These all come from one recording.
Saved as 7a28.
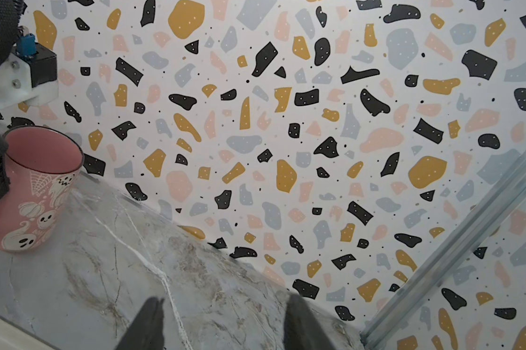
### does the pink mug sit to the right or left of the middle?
Left

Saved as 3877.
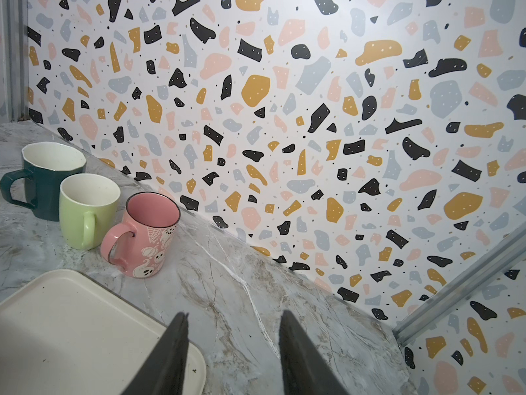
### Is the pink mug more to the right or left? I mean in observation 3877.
Left

